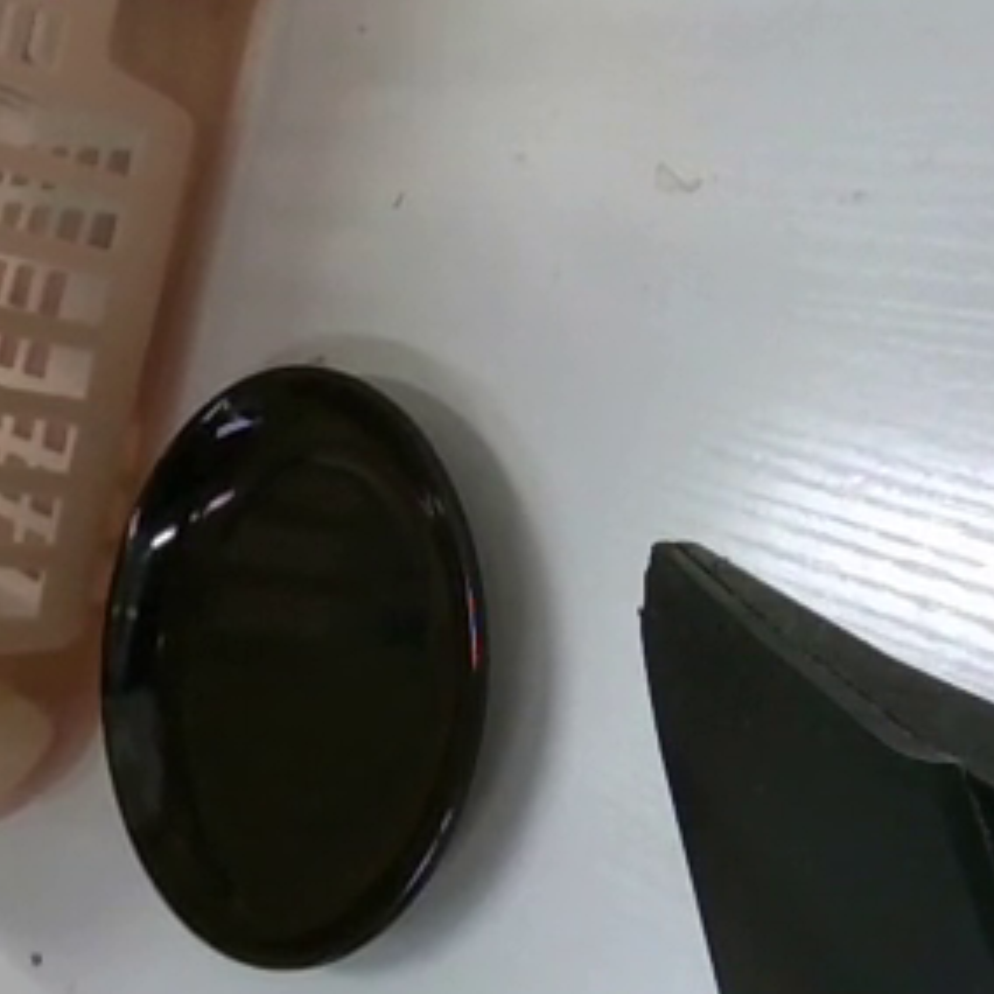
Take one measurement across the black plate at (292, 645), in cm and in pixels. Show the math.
Real span ≈ 14.6 cm
Edges: (295, 369), (295, 967)
Span in pixels = 967 - 369 = 598 px
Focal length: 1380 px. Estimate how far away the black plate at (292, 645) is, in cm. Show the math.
Depth = focal length * real span / span in pixels = 1380 * 14.6 / 598 = 33.7 cm
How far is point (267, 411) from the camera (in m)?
0.37
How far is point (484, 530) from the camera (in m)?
0.32
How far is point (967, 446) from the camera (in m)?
0.24
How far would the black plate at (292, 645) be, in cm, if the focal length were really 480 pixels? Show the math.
Depth = focal length * real span / span in pixels = 480 * 14.6 / 598 = 11.7 cm
